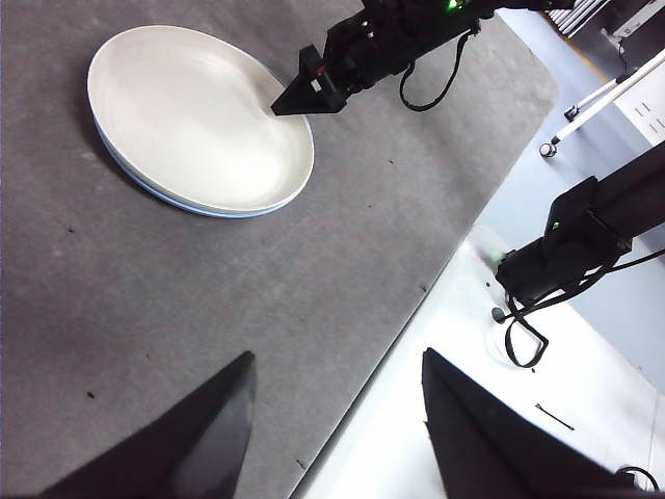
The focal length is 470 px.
The range from the camera to the surface at (140, 126) is 41.3cm.
The range from the camera to the surface at (176, 315) is 36.5cm.
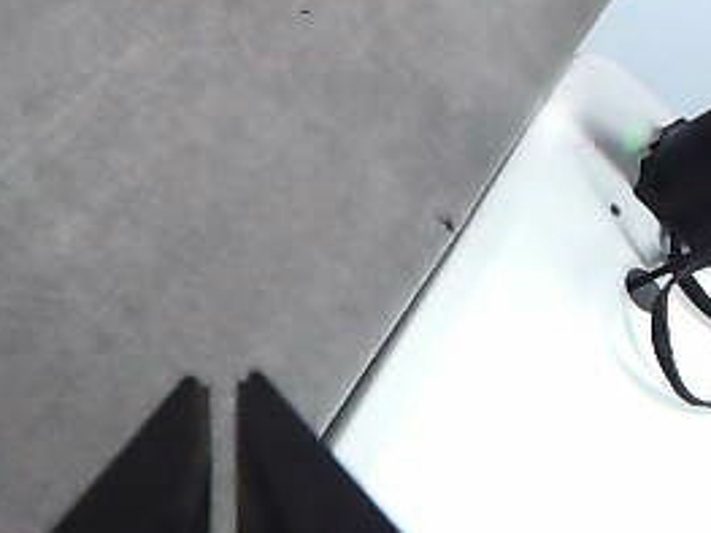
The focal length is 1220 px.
The range from the camera to the surface at (263, 28) is 49.3cm.
The range from the camera to the surface at (204, 123) is 46.0cm.
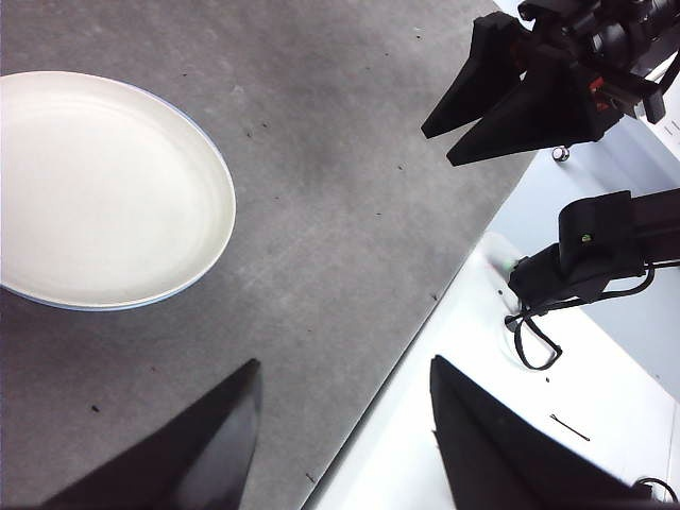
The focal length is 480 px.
The range from the camera to the surface at (578, 119) is 29.7cm.
The range from the camera to the surface at (439, 218) is 56.2cm.
